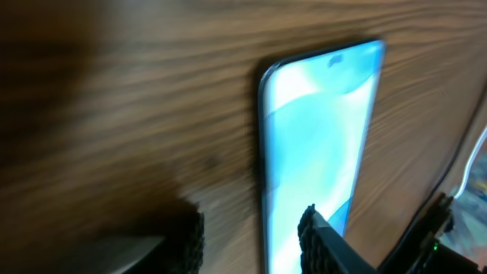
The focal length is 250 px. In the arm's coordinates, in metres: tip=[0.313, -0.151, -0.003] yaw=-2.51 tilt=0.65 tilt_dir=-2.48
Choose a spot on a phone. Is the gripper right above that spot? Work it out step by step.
Phone: pixel (318, 84)
Where the gripper would land: (224, 207)
Gap right in the picture ≈ 0.043 m
Gap up in the picture ≈ 0.048 m
Picture right, in the arm's axes = (cos(yaw), sin(yaw)) = (cos(-2.51), sin(-2.51)) = (-0.807, -0.590)
Picture up, in the arm's axes = (-sin(yaw), cos(yaw)) = (0.590, -0.807)
Move = gap right · picture right + gap up · picture up = 0.043 · (-0.807, -0.590) + 0.048 · (0.590, -0.807) = (-0.006, -0.064) m
Goal = tip + move = (0.313, -0.151) + (-0.006, -0.064) = (0.307, -0.215) m
Distance to move = √((-0.006)² + (-0.064)²) = 0.064 m
Lined up (within 0.02 m)? 0.064 ≥ 0.02, so no
